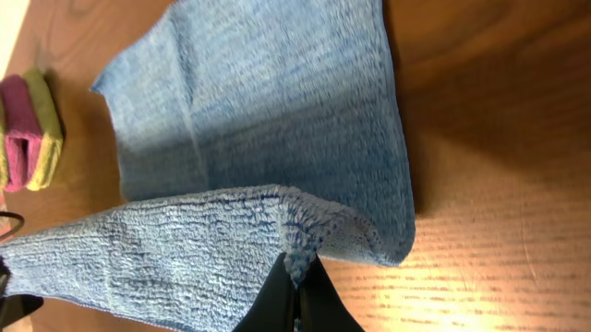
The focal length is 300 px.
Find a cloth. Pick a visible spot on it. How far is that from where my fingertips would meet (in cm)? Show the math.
Where the fingertips would meet: pixel (292, 274), depth: about 9.5 cm
Cloth: pixel (50, 151), depth: about 43.5 cm
Ahead = object depth - fingertip depth = 43.5 - 9.5 = 34.0 cm
Right of the fingertips: about -35.5 cm
Down from the fingertips: about -5.4 cm
Total distance = sqrt(ahead^2 + right^2 + down^2) = sqrt(34.0^2 + (-35.5)^2 + (-5.4)^2) = 49.5 cm
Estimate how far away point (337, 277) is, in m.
0.167
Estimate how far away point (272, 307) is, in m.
0.063
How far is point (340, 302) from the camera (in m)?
0.064
